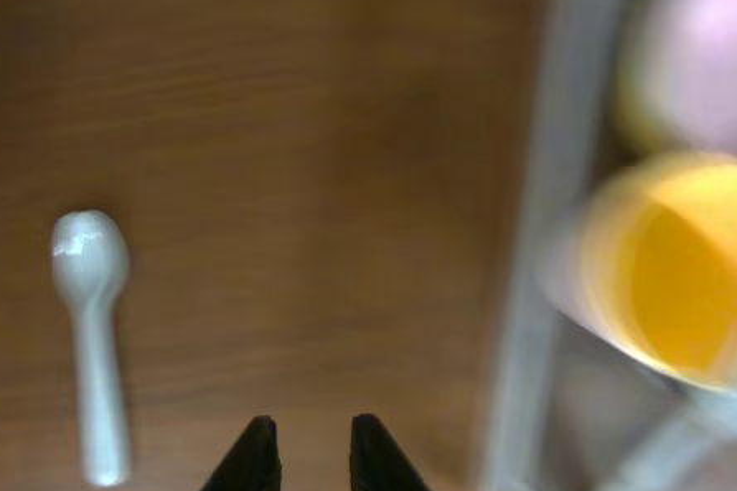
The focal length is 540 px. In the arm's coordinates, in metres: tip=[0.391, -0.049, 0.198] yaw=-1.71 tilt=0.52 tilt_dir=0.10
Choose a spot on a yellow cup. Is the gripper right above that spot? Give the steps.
Yellow cup: pixel (708, 244)
Where the gripper would land: (369, 330)
Gap right in the picture ≈ 0.129 m
Gap up in the picture ≈ 0.043 m
Picture right, in the arm's axes = (cos(yaw), sin(yaw)) = (cos(-1.71), sin(-1.71)) = (-0.139, -0.990)
Picture up, in the arm's axes = (-sin(yaw), cos(yaw)) = (0.990, -0.139)
Move = gap right × picture right + gap up × picture up = 0.129 × (-0.139, -0.990) + 0.043 × (0.990, -0.139) = (0.025, -0.134) m
Target = tip + move = (0.391, -0.049) + (0.025, -0.134) = (0.416, -0.183) m
Distance to move = √(0.025² + (-0.134)²) = 0.136 m
Lined up (within 0.02 m)? 0.136 ≥ 0.02, so no
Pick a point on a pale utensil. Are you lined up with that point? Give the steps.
Pale utensil: pixel (89, 251)
Where the gripper would land: (369, 330)
Gap right in the picture ≈ -0.168 m
Gap up in the picture ≈ 0.043 m
Picture right, in the arm's axes = (cos(yaw), sin(yaw)) = (cos(-1.71), sin(-1.71)) = (-0.139, -0.990)
Picture up, in the arm's axes = (-sin(yaw), cos(yaw)) = (0.990, -0.139)
Move = gap right × picture right + gap up × picture up = -0.168 × (-0.139, -0.990) + 0.043 × (0.990, -0.139) = (0.066, 0.160) m
Target = tip + move = (0.391, -0.049) + (0.066, 0.160) = (0.457, 0.111) m
Distance to move = √(0.066² + 0.160²) = 0.173 m
Lined up (within 0.02 m)? 0.173 ≥ 0.02, so no
